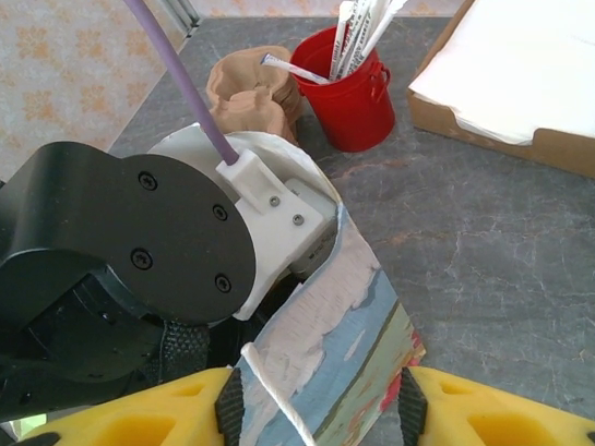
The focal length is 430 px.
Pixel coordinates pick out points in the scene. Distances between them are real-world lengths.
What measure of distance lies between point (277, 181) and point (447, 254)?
0.837 ft

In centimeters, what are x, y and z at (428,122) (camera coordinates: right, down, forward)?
(15.1, -11.6, 48.5)

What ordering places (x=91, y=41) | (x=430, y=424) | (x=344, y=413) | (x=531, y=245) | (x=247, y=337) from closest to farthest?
(x=430, y=424)
(x=247, y=337)
(x=344, y=413)
(x=531, y=245)
(x=91, y=41)

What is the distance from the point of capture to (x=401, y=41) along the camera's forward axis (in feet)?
1.95

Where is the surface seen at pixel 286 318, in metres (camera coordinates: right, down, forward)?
(-0.005, 0.044, 0.196)

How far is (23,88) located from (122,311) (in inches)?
28.95

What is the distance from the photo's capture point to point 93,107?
2.605 ft

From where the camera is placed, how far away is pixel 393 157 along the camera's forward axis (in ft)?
1.65

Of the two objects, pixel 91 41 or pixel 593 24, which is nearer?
pixel 593 24

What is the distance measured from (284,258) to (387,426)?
23.8 centimetres

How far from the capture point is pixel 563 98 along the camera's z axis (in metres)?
0.40

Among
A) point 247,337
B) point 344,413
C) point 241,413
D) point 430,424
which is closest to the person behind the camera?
point 430,424

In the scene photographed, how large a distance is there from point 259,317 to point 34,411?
3.97 inches

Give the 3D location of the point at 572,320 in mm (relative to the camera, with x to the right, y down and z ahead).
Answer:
(234, 83, 348)

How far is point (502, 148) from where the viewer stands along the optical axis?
44.1cm

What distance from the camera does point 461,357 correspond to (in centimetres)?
37.0

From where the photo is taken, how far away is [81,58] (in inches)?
29.80

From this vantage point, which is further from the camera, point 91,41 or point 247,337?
point 91,41

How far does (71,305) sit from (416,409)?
0.10 m

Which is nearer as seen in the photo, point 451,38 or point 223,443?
point 223,443

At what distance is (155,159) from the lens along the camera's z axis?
133mm

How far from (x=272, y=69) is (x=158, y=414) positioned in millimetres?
528

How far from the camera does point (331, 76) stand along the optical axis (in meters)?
0.46
